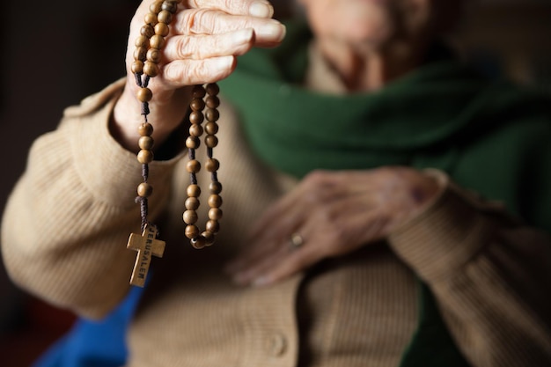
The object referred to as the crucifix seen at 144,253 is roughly four centimetres long.
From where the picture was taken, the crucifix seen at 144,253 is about fifty-eight centimetres away.
